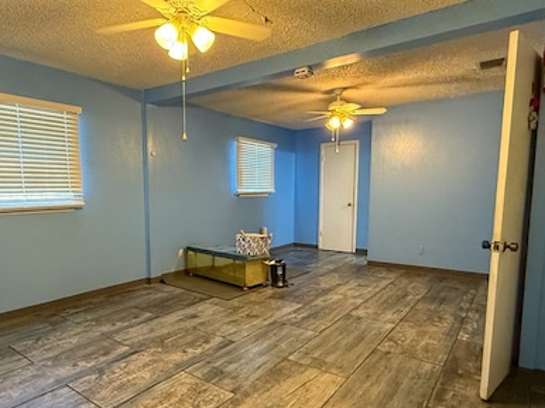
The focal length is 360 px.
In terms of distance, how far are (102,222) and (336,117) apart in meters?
3.05

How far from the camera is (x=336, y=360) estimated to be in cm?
246

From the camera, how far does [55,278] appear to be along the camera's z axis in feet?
10.7

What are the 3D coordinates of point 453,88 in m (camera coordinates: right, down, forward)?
(2.04, -1.32, 4.61)

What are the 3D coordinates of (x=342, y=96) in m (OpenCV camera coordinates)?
(0.81, -1.31, 4.71)

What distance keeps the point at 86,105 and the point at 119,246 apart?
1.57 meters

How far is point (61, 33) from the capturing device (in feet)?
8.40

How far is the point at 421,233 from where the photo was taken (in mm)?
5276

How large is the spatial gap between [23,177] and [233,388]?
2.66 meters

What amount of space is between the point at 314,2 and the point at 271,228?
4.64 m

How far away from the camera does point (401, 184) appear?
5402 millimetres

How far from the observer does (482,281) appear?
15.7ft

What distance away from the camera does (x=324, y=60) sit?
10.1 ft

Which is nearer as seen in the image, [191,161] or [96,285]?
[96,285]

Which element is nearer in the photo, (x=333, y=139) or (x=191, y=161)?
(x=191, y=161)

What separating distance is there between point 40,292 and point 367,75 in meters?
3.94

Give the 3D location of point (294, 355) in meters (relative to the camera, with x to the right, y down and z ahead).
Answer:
(0.13, 1.09, 2.52)

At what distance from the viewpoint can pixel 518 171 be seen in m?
2.28

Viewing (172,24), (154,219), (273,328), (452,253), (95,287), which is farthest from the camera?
(452,253)

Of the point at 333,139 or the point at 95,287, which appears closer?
the point at 95,287

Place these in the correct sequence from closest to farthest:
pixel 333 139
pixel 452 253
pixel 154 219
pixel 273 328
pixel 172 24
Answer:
1. pixel 172 24
2. pixel 273 328
3. pixel 154 219
4. pixel 452 253
5. pixel 333 139

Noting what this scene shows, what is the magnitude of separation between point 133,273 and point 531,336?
12.1 ft

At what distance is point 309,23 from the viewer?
2723 millimetres
